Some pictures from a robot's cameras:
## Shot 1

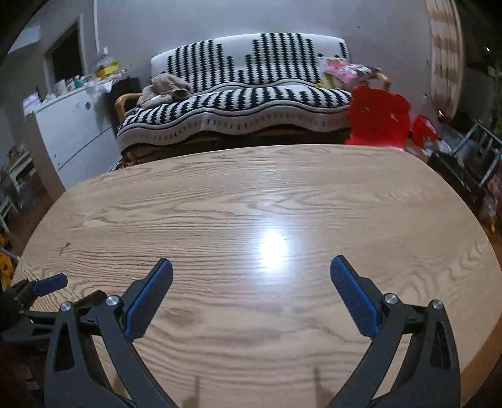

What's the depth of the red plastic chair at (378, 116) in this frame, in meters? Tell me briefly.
0.713 metres, roughly.
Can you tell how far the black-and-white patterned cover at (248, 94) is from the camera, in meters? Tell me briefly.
About 0.885 metres from the camera.
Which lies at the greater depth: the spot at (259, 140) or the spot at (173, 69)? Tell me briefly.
It would be the spot at (173, 69).
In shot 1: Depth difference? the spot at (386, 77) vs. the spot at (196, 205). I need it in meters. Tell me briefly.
By about 0.425 metres.
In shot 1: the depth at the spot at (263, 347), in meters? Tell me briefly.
0.145 metres, roughly.
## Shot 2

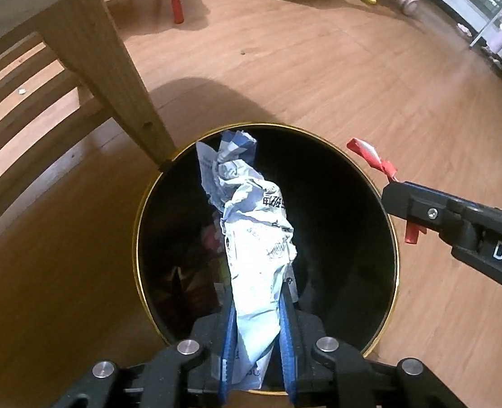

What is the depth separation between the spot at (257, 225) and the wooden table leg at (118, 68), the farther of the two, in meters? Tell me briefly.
About 0.067 metres.
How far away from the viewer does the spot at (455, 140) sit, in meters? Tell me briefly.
Roughly 0.830 metres.
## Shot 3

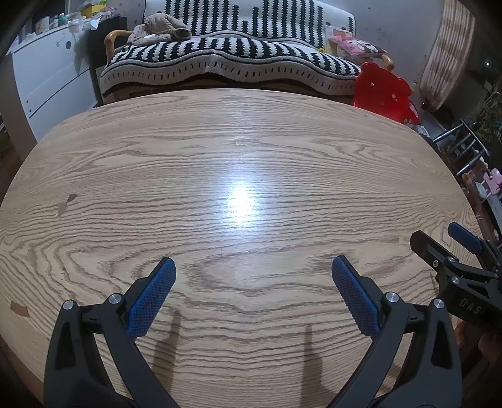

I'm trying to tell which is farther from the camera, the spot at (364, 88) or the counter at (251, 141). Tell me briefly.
Farther: the spot at (364, 88)
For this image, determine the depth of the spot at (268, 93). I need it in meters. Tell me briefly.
Approximately 0.366 metres.
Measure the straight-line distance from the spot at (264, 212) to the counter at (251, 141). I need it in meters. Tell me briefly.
Estimated: 0.113 metres.
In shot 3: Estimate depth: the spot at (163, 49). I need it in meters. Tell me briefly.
0.624 metres.
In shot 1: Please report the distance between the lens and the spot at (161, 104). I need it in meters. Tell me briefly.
Somewhere near 0.974 metres.
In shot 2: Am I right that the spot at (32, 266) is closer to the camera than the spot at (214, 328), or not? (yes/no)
no
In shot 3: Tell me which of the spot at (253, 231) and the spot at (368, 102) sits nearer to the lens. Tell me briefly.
The spot at (253, 231).
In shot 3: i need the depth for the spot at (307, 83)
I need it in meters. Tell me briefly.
Roughly 0.803 metres from the viewpoint.
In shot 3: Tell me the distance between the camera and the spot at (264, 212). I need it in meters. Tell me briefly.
Around 0.189 metres.
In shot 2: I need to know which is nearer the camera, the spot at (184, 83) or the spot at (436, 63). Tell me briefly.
Looks like the spot at (184, 83).
